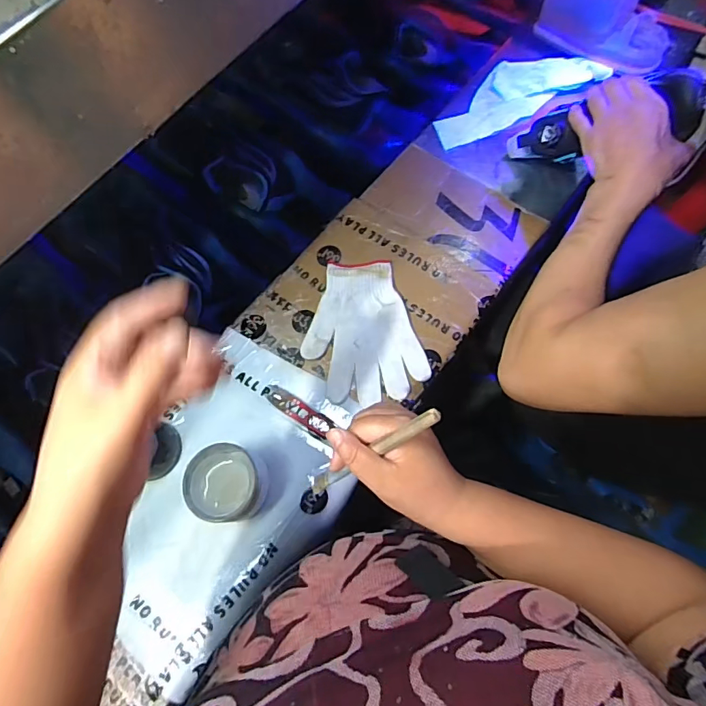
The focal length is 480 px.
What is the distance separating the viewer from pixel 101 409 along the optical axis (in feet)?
0.880

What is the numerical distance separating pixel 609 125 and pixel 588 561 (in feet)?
1.466

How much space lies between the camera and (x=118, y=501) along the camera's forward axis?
0.934 ft

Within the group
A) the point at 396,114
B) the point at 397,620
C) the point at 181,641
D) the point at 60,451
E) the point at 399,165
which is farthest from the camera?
the point at 396,114

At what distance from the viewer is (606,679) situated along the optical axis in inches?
8.93

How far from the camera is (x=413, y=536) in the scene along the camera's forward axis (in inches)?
17.12

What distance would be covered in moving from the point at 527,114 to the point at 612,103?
0.760ft

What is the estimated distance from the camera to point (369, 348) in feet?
1.970

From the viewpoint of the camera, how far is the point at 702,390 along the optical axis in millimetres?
347

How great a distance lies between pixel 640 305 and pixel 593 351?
0.051 metres

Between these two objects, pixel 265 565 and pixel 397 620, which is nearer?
pixel 397 620

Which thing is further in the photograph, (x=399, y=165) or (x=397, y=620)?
(x=399, y=165)

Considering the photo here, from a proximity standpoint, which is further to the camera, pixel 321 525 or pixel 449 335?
pixel 449 335

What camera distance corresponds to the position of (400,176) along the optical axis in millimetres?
688

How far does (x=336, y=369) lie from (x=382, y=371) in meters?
0.059

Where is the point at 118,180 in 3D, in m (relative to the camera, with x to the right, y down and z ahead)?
(-0.384, -0.284, 0.788)

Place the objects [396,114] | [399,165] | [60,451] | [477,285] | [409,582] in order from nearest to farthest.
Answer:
[60,451] < [409,582] < [477,285] < [399,165] < [396,114]

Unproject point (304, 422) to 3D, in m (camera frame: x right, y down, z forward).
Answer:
(-0.058, 0.084, 0.581)

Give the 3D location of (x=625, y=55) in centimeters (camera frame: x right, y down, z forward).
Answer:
(42.3, -46.0, 71.9)

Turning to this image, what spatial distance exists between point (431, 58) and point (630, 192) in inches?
18.57

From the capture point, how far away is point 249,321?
63.0cm

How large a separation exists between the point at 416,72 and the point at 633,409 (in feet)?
2.225

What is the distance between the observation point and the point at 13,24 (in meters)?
0.237
